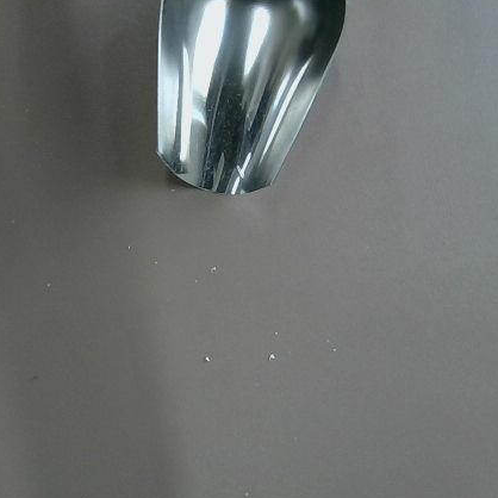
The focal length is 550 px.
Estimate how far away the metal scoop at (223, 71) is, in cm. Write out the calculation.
Physical size ≈ 9.3 cm
Edges: (158, 71), (324, 73)
Size in the image = √((324 - 158)² + (73 - 71)²) = 166 px
Depth = focal length × physical size / size in the image = 550 × 9.3 / 166 = 30.8 cm
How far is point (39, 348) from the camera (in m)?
0.34
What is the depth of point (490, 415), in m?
0.34
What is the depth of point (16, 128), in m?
0.33
